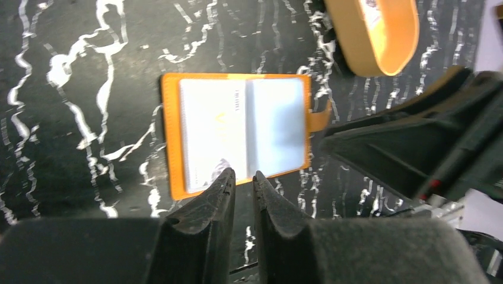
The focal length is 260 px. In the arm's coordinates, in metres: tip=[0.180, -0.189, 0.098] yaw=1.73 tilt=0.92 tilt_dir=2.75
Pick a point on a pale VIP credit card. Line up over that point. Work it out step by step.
Pale VIP credit card: pixel (212, 97)
Going straight down, the gripper lands at: (191, 156)
Gap right in the image ≈ 0.019 m
Gap up in the image ≈ 0.048 m
Image right, in the arm's axes = (cos(yaw), sin(yaw)) = (cos(1.73), sin(1.73)) = (-0.159, 0.987)
Image up, in the arm's axes = (-sin(yaw), cos(yaw)) = (-0.987, -0.159)
Move = gap right × image right + gap up × image up = 0.019 × (-0.159, 0.987) + 0.048 × (-0.987, -0.159) = (-0.050, 0.011) m
Goal = tip + move = (0.180, -0.189) + (-0.050, 0.011) = (0.130, -0.178) m
Length of the move = √((-0.050)² + 0.011²) = 0.051 m
Lined up before the move (within 0.02 m)? 0.051 ≥ 0.02, so no
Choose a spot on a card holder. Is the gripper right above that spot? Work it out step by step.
Card holder: pixel (241, 122)
Going straight down, the gripper lands at: (191, 156)
Gap right in the image ≈ 0.048 m
Gap up in the image ≈ 0.026 m
Image right, in the arm's axes = (cos(yaw), sin(yaw)) = (cos(1.73), sin(1.73)) = (-0.159, 0.987)
Image up, in the arm's axes = (-sin(yaw), cos(yaw)) = (-0.987, -0.159)
Move = gap right × image right + gap up × image up = 0.048 × (-0.159, 0.987) + 0.026 × (-0.987, -0.159) = (-0.033, 0.043) m
Goal = tip + move = (0.180, -0.189) + (-0.033, 0.043) = (0.147, -0.146) m
Length of the move = √((-0.033)² + 0.043²) = 0.054 m
Lined up (within 0.02 m)? 0.054 ≥ 0.02, so no
